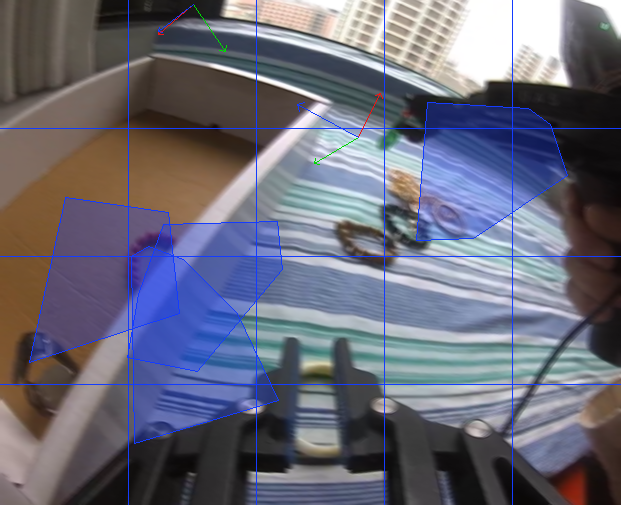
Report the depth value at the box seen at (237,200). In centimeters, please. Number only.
20
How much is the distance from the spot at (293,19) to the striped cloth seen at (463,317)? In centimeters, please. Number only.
84
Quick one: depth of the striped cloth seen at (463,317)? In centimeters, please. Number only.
35
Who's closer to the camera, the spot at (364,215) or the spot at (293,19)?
spot at (364,215)
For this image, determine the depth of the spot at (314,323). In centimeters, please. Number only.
28
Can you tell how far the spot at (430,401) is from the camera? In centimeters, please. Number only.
26
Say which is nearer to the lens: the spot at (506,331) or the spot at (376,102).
spot at (506,331)
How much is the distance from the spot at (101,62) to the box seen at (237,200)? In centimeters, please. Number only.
74
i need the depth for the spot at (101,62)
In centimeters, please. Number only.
53
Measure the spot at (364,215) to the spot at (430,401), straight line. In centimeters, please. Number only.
26
